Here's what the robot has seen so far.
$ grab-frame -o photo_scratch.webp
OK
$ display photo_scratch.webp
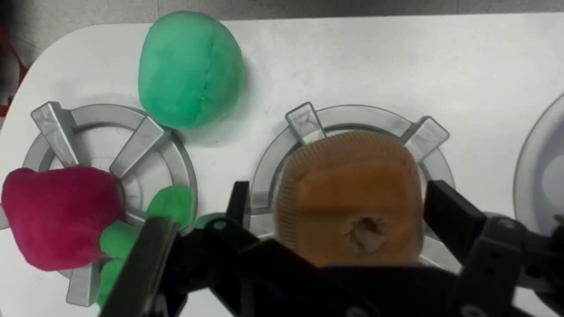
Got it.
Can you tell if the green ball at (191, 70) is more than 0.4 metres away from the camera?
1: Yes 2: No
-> 2: No
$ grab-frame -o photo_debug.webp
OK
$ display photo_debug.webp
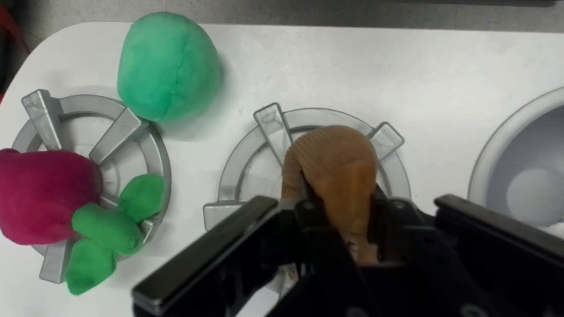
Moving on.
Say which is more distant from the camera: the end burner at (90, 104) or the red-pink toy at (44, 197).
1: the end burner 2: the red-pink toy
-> 1: the end burner
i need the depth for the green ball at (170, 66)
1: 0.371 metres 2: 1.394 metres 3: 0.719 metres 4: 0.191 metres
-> 4: 0.191 metres
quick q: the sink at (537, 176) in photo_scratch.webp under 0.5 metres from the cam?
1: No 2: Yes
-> 2: Yes
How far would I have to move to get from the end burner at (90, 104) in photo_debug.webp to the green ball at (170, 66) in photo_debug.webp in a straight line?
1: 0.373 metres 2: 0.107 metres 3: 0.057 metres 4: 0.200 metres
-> 2: 0.107 metres
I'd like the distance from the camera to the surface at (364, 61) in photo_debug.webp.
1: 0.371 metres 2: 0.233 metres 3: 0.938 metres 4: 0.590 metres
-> 2: 0.233 metres
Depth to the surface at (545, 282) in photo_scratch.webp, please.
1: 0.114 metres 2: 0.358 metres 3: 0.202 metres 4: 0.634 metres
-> 1: 0.114 metres
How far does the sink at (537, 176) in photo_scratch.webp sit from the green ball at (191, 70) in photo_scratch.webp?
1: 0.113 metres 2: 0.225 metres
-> 2: 0.225 metres
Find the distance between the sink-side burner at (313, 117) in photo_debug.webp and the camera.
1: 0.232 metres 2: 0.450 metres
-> 1: 0.232 metres
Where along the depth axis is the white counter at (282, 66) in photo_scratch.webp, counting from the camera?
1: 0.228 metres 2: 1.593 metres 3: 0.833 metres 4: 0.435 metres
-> 1: 0.228 metres
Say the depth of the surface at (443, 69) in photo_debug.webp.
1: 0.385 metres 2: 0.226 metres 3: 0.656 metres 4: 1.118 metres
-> 2: 0.226 metres
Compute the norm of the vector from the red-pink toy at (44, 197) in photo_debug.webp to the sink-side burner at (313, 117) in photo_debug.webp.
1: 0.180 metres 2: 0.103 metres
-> 1: 0.180 metres
